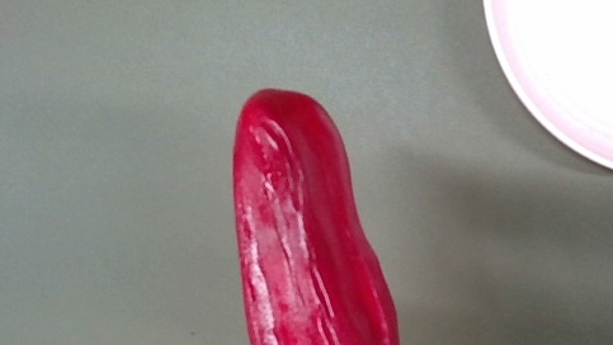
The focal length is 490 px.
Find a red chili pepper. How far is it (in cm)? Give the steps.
Pixel: (320, 308)
Edge pixels: (246, 320), (391, 299)
Span in the image = √((391 − 246)² + (320 − 299)²) = 147 px
Physical span ≈ 3.4 cm
Distance = focal length × physical span ÷ span in the image = 490 × 3.4 ÷ 147 = 11.3 cm
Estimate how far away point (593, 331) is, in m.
0.28
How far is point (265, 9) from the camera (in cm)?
27.7
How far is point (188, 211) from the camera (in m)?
0.31
